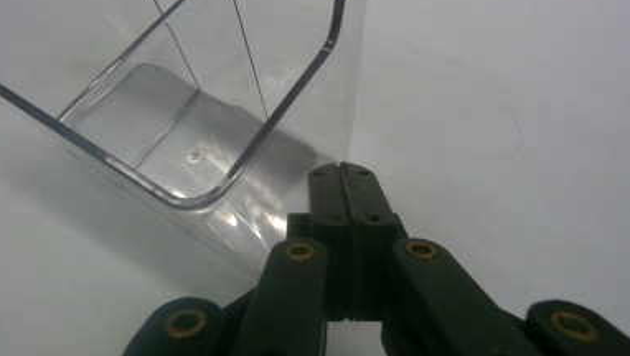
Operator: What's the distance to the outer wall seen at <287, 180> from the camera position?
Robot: 152 mm from the camera.
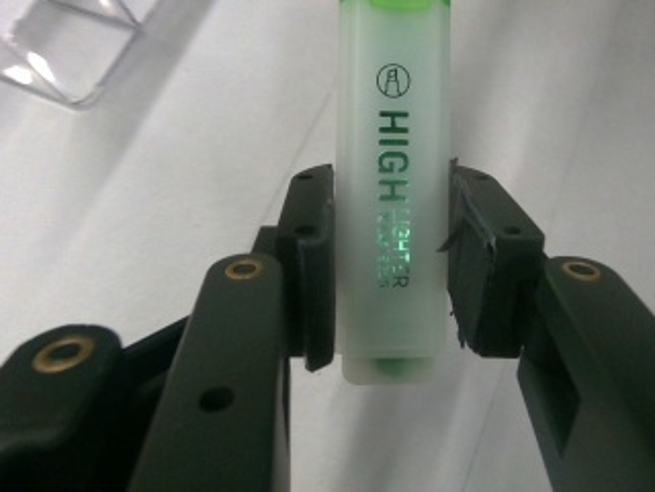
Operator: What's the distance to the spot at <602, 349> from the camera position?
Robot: 55 mm from the camera.
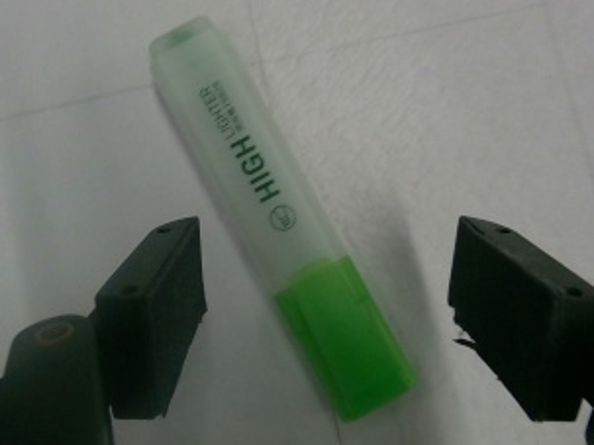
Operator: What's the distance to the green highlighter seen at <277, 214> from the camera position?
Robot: 115 mm from the camera.
